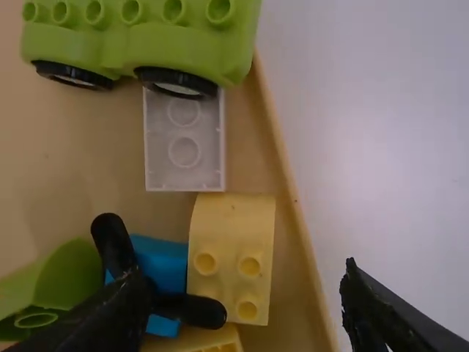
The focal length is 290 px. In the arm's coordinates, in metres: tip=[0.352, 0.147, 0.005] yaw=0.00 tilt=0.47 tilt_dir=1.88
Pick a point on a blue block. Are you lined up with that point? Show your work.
Blue block: at (167, 265)
Where the gripper would land: (245, 273)
Offset right in the image ≈ -0.027 m
Offset up in the image ≈ 0.004 m
Image right, in the arm's axes = (cos(yaw), sin(yaw)) = (cos(0.00), sin(0.00)) = (1.000, 0.000)
Image up, in the arm's axes = (-sin(yaw), cos(yaw)) = (0.000, 1.000)
Move = offset right × image right + offset up × image up = -0.027 × (1.000, 0.000) + 0.004 × (0.000, 1.000) = (-0.027, 0.004) m
New position = tip + move = (0.352, 0.147) + (-0.027, 0.004) = (0.325, 0.151) m
Distance to move = √((-0.027)² + 0.004²) = 0.027 m
Lined up (within 0.02 m)? 0.027 ≥ 0.02, so no
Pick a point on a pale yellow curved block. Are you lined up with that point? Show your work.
Pale yellow curved block: at (234, 237)
Where the gripper would land: (245, 273)
Offset right in the image ≈ -0.005 m
Offset up in the image ≈ 0.013 m
Image right, in the arm's axes = (cos(yaw), sin(yaw)) = (cos(0.00), sin(0.00)) = (1.000, 0.000)
Image up, in the arm's axes = (-sin(yaw), cos(yaw)) = (0.000, 1.000)
Move = offset right × image right + offset up × image up = -0.005 × (1.000, 0.000) + 0.013 × (0.000, 1.000) = (-0.005, 0.013) m
New position = tip + move = (0.352, 0.147) + (-0.005, 0.013) = (0.347, 0.160) m
Distance to move = √((-0.005)² + 0.013²) = 0.014 m
Lined up (within 0.02 m)? 0.014 < 0.02, so yes
